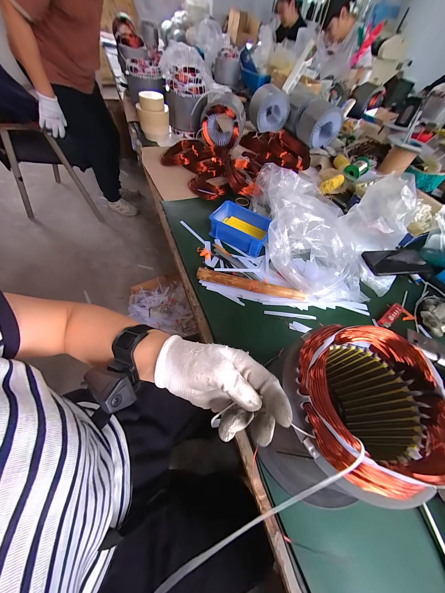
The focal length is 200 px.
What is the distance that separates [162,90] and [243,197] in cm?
58.6

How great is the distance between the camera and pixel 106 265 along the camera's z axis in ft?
4.853

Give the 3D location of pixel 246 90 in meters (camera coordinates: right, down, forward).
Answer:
(0.167, -1.438, 1.402)

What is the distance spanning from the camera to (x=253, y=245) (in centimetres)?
47.8

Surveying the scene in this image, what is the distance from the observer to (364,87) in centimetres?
132.4

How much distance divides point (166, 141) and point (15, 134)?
3.687ft

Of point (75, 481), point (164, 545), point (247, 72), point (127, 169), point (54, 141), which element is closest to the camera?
point (75, 481)

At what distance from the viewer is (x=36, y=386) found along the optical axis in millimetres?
204

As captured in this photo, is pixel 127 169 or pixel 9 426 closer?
pixel 9 426

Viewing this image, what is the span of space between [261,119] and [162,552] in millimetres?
1527

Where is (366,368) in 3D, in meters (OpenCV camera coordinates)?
(0.173, 0.086, 0.241)

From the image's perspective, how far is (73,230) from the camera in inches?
64.99

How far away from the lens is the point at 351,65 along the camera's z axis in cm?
169.1

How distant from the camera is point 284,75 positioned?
1.285m

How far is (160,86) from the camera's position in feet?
2.601

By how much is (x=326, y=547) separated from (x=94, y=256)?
1.789 m

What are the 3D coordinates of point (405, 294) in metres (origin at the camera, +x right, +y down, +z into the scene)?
(0.442, -0.004, 0.487)

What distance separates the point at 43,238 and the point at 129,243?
73.4cm

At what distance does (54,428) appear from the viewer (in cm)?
18.7

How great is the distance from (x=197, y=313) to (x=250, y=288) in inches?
4.85

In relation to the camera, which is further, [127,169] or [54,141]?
[127,169]

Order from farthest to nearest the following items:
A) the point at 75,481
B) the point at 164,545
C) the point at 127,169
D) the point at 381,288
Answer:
1. the point at 127,169
2. the point at 381,288
3. the point at 164,545
4. the point at 75,481

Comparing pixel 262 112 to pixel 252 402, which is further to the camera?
pixel 262 112
